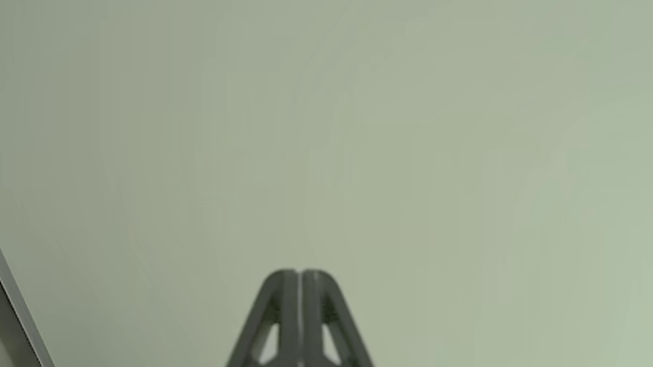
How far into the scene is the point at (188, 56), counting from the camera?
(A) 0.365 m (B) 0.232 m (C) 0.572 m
(C) 0.572 m

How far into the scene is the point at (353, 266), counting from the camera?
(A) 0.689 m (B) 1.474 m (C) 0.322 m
(A) 0.689 m

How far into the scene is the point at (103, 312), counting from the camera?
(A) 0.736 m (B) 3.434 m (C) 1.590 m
(A) 0.736 m

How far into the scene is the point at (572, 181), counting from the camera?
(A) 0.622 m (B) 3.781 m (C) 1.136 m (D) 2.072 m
(A) 0.622 m

